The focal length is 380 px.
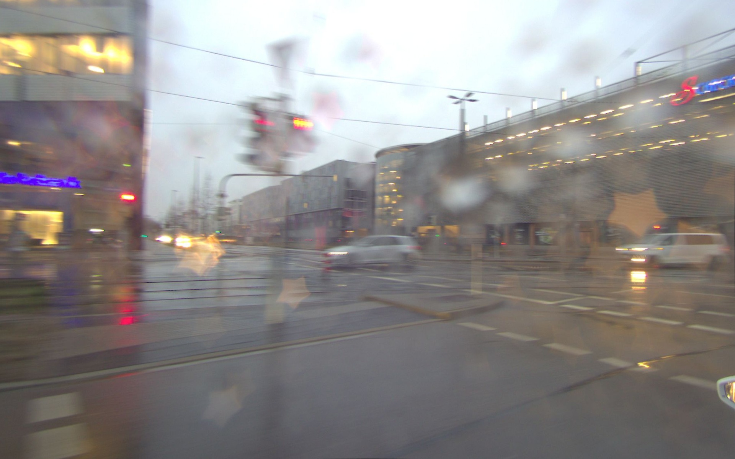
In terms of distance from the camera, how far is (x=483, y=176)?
244 ft

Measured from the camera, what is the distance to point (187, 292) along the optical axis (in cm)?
823

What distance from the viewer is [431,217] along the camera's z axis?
30867mm

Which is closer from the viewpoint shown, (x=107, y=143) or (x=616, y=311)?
(x=616, y=311)

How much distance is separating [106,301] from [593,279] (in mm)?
13634

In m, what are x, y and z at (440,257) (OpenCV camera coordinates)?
(4.14, 1.46, 22.19)

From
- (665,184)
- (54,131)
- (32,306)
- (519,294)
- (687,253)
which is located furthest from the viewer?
(665,184)

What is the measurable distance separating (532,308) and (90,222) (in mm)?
36476

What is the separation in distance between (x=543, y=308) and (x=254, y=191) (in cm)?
594

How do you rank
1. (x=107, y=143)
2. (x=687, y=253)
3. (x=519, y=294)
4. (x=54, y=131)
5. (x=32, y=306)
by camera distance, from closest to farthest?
(x=32, y=306) → (x=519, y=294) → (x=687, y=253) → (x=54, y=131) → (x=107, y=143)

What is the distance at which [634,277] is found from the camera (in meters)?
21.3

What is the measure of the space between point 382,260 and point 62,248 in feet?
50.9

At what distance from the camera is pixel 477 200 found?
2962 inches

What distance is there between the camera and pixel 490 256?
2273 cm

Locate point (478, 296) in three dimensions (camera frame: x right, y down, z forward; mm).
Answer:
(2300, 1318, 8017)

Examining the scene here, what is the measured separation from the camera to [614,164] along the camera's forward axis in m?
53.7

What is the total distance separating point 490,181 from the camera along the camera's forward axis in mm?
72852

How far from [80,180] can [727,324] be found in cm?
3539

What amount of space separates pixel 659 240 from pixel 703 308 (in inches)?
640

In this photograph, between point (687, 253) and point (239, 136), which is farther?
point (687, 253)

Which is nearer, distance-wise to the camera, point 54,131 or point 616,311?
point 616,311

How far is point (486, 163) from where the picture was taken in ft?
242

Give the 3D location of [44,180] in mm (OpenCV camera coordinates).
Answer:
(-23120, -3541, 26782)
